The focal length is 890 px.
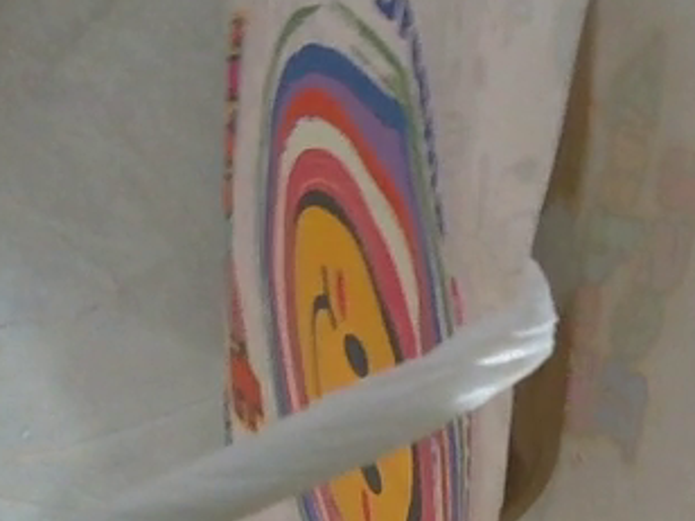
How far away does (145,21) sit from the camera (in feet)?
1.108

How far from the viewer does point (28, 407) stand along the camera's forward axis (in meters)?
0.362

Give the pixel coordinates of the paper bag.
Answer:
(357,269)

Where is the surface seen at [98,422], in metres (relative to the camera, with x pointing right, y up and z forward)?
(-0.099, -0.065, 0.362)

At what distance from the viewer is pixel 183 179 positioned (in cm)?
34.6

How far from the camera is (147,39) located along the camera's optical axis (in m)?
0.339

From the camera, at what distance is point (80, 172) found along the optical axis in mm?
347

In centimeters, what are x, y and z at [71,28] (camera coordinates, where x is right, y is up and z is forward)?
(-9.7, 8.2, 34.0)

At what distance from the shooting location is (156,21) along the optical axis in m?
0.337

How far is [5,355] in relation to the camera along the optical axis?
1.180ft

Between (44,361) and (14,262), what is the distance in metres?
0.040

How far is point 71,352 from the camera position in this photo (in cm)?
35.8
